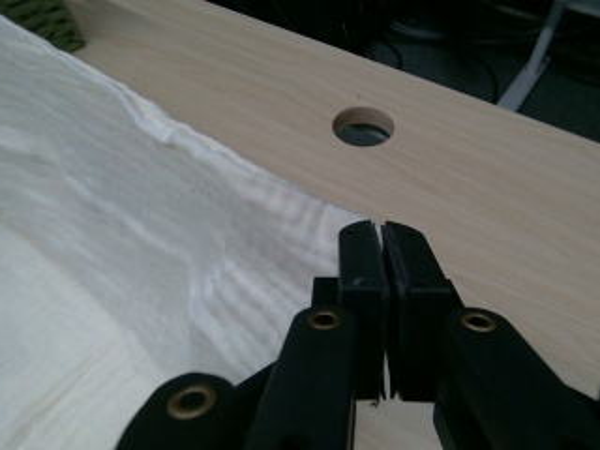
Which sits further from the lens, pixel (533, 104) or pixel (345, 344)?
=> Pixel (533, 104)
which one closer to camera, pixel (299, 92) or pixel (467, 154)?
=> Pixel (467, 154)
Tell me the distance from the viewpoint to pixel (548, 334).
=> 21.2 cm
How far away does pixel (387, 420) sit from the point where this was shot?
=> 19.6 cm
How far away from the viewer does pixel (525, 182) sit?
=> 27.5 cm
How far is pixel (533, 104) to pixel (345, 344)?
=> 153.9 cm
